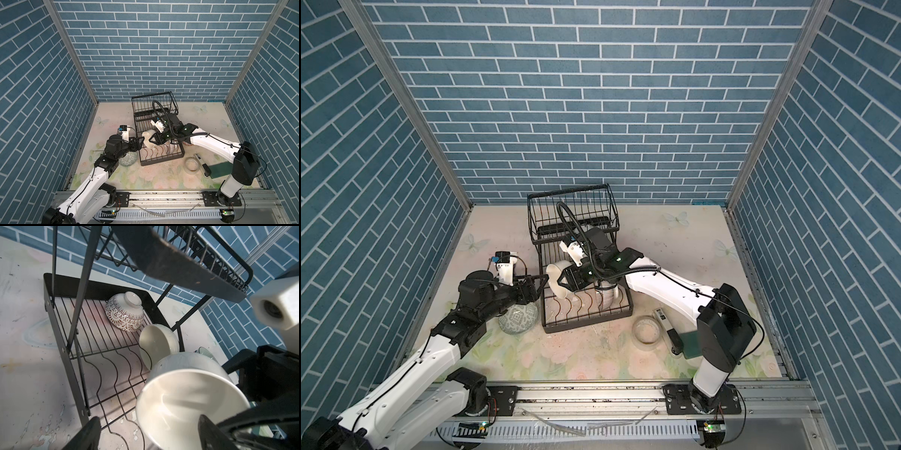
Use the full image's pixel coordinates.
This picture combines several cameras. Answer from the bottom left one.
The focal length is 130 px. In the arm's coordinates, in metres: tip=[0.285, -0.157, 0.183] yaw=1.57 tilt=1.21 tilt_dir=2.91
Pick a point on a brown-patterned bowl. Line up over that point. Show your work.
Brown-patterned bowl: at (125, 313)
Where the gripper would land: (90, 441)
Error right in the image ≈ 0.000 m
Error up in the image ≈ 0.242 m
Image right, in the arm's axes = (cos(yaw), sin(yaw)) = (cos(1.57), sin(1.57)) = (0.001, 1.000)
Image up, in the arm's axes = (-sin(yaw), cos(yaw)) = (-1.000, 0.001)
Move = error right * image right + error up * image up = 0.000 * (0.001, 1.000) + 0.242 * (-1.000, 0.001) = (-0.242, 0.000) m
Goal = tip + move = (0.285, -0.157) + (-0.242, 0.000) = (0.043, -0.157) m
Length of the move = sqrt((-0.242)^2 + 0.000^2) = 0.242 m
Lined up already (within 0.02 m)? 0.242 >= 0.02, so no
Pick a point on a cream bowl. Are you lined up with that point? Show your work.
Cream bowl: at (157, 344)
Where the gripper would land: (90, 441)
Error right in the image ≈ 0.090 m
Error up in the image ≈ 0.180 m
Image right, in the arm's axes = (cos(yaw), sin(yaw)) = (cos(1.57), sin(1.57)) = (0.001, 1.000)
Image up, in the arm's axes = (-sin(yaw), cos(yaw)) = (-1.000, 0.001)
Move = error right * image right + error up * image up = 0.090 * (0.001, 1.000) + 0.180 * (-1.000, 0.001) = (-0.180, 0.090) m
Goal = tip + move = (0.285, -0.157) + (-0.180, 0.090) = (0.105, -0.067) m
Length of the move = sqrt((-0.180)^2 + 0.090^2) = 0.201 m
Lined up (within 0.02 m)? 0.201 >= 0.02, so no
